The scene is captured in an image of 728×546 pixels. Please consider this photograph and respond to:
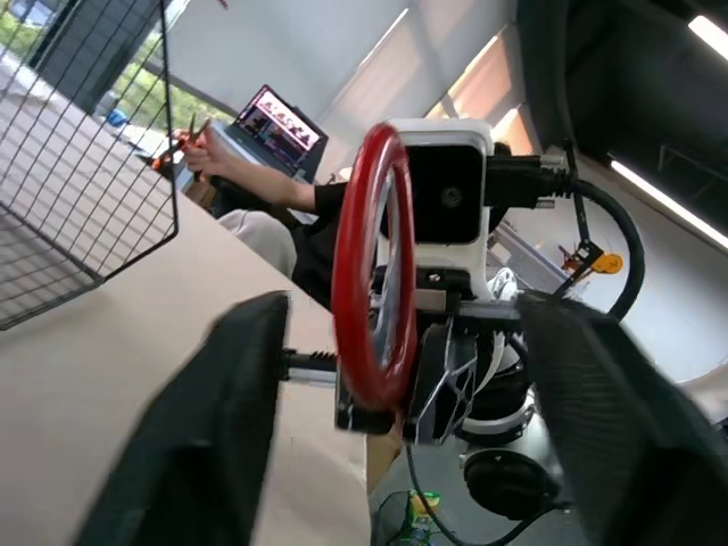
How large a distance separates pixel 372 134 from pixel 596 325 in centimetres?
5.2

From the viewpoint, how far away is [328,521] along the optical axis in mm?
290

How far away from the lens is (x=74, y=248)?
344mm

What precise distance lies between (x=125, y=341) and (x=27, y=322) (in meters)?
0.057

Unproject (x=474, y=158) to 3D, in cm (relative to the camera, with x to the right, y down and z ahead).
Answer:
(3.8, -4.1, 15.6)

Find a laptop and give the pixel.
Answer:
(280, 118)

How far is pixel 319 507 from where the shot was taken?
295 mm

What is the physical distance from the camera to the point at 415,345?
14.8 centimetres

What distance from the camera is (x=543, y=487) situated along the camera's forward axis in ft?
1.022

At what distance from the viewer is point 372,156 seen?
0.079 metres

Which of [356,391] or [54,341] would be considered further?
[54,341]

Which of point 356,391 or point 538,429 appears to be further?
point 538,429

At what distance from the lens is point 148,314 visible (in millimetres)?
340

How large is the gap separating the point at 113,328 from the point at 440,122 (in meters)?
0.261

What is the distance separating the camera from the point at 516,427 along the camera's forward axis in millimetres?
310

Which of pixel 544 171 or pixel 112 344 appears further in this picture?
pixel 112 344

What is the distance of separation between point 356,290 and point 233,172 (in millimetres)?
967

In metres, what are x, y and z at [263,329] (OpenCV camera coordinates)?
(-0.018, 0.009, 0.078)
